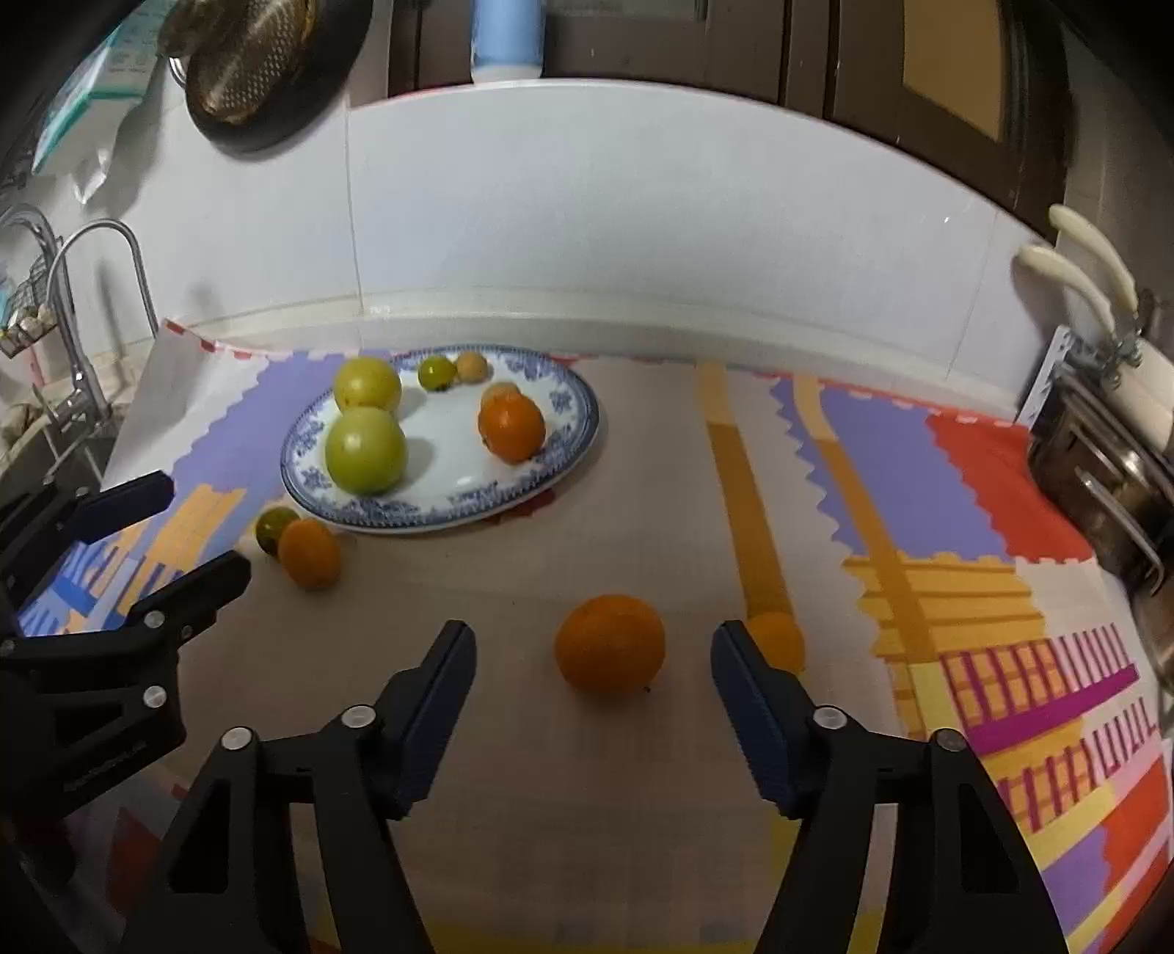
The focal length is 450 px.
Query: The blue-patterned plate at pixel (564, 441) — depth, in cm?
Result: 27.0 cm.
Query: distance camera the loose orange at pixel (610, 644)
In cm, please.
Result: 14.8 cm.
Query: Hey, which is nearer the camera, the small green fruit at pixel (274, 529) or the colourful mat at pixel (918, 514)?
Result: The small green fruit.
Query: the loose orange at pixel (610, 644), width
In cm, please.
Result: 4.1 cm.
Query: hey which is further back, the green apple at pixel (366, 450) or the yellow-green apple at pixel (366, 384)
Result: The yellow-green apple.
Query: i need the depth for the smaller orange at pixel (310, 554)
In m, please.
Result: 0.179 m.
